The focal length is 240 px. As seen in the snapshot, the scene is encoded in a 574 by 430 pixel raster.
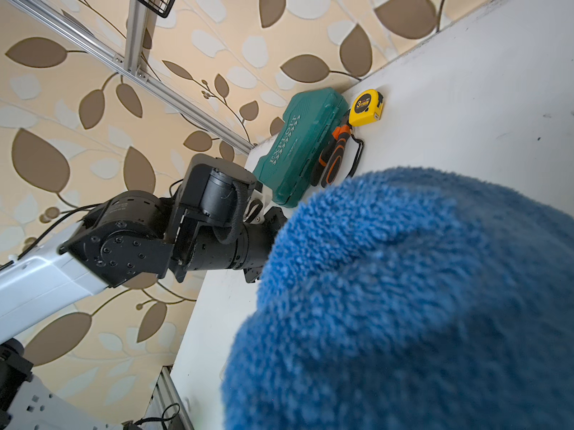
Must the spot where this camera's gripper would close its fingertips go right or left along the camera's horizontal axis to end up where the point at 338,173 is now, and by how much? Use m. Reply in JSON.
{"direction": "right", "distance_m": 0.093}

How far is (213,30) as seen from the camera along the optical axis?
1.719ft

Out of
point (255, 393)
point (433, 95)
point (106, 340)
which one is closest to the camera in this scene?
point (255, 393)

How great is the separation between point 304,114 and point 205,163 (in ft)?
1.079

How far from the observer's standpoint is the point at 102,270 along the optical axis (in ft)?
0.771

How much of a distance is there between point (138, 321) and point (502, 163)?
2.937 ft

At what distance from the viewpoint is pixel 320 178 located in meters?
0.472

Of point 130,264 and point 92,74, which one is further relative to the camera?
point 92,74

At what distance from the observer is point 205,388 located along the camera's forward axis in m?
0.521

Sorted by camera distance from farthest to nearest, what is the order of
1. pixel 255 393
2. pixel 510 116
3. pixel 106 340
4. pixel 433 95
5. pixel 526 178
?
1. pixel 106 340
2. pixel 433 95
3. pixel 510 116
4. pixel 526 178
5. pixel 255 393

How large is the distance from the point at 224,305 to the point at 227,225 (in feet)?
1.262

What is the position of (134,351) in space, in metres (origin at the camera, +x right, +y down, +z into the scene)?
(-0.449, 0.374, 0.725)

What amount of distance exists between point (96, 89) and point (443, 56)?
0.868 metres

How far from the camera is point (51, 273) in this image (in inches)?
8.83

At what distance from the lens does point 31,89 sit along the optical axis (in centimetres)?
62.5

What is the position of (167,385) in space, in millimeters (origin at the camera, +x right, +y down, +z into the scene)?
(-328, 435, 676)

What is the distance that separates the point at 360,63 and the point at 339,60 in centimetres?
4.3

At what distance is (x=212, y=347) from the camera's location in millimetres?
564

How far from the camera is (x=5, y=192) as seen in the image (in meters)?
0.592

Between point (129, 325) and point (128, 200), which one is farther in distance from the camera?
point (129, 325)

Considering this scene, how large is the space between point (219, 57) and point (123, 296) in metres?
0.672

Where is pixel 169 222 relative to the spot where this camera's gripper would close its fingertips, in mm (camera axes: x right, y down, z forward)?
(-126, -42, 161)

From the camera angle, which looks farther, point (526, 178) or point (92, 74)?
point (92, 74)

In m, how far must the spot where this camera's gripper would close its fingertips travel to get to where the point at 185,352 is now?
0.707

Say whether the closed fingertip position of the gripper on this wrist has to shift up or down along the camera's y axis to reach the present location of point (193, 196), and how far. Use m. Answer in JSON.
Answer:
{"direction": "up", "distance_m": 0.068}

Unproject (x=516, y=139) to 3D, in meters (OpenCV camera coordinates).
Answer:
(0.231, -0.070, 0.236)

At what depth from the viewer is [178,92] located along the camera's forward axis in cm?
76.3
